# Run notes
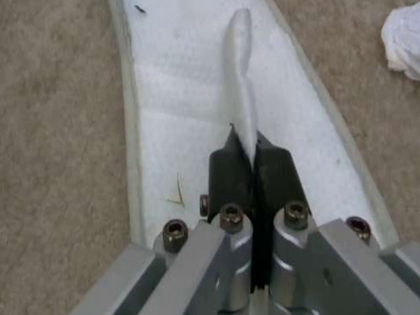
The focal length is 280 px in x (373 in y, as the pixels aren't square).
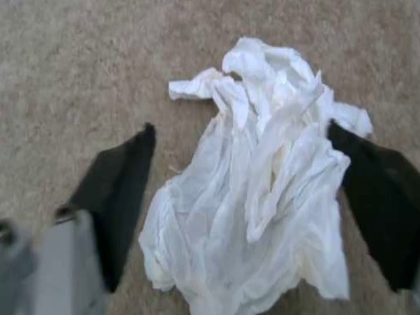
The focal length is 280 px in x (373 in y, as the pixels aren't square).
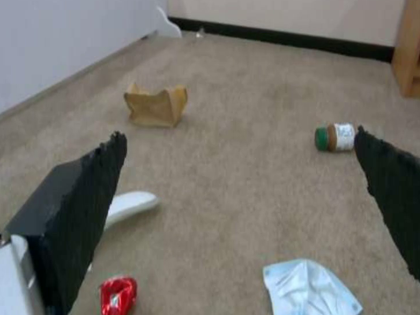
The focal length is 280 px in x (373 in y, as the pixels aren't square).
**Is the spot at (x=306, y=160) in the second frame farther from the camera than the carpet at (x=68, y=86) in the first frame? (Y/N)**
N.

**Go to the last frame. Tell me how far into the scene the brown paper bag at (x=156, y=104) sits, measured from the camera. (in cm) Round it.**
76 cm.

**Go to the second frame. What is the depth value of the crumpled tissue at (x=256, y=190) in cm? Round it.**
11 cm.

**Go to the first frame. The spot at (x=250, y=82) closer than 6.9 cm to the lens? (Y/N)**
N.

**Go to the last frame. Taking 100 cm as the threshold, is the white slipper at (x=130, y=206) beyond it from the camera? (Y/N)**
N.

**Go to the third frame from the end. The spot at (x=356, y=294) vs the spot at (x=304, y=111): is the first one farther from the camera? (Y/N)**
N.

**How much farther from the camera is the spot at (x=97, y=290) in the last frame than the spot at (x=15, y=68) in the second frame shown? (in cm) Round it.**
28 cm.

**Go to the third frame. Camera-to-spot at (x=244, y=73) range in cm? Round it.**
109 cm.

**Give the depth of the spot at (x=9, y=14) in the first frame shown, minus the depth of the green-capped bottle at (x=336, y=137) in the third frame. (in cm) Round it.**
-51 cm.

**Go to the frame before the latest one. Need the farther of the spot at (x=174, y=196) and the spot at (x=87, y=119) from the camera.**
The spot at (x=87, y=119).

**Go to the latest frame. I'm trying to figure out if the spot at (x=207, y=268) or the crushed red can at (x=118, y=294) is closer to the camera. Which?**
The crushed red can at (x=118, y=294).

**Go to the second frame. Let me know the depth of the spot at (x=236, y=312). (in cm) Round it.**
10 cm.

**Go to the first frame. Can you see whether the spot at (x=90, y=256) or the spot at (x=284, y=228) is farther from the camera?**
The spot at (x=90, y=256).

